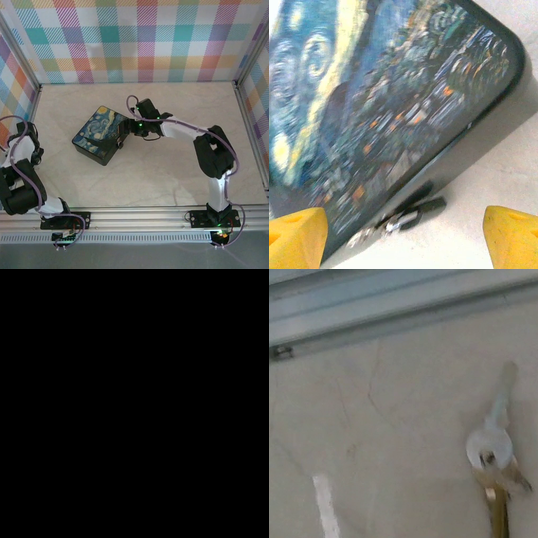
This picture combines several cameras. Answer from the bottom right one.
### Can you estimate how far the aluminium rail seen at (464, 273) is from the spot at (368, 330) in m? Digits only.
0.047

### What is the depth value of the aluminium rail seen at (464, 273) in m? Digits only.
0.165

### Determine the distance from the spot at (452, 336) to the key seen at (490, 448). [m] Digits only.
0.043

